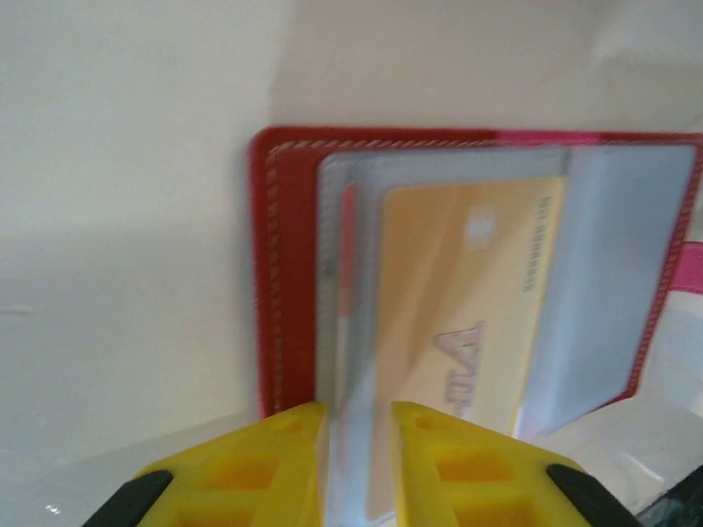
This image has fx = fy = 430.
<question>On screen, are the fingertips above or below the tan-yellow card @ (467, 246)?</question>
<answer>below</answer>
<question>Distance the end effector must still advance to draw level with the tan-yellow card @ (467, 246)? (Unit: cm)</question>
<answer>1.9</answer>
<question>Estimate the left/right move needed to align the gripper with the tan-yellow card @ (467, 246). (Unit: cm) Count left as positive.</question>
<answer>-2.4</answer>
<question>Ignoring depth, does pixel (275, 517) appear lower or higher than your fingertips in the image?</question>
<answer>lower</answer>
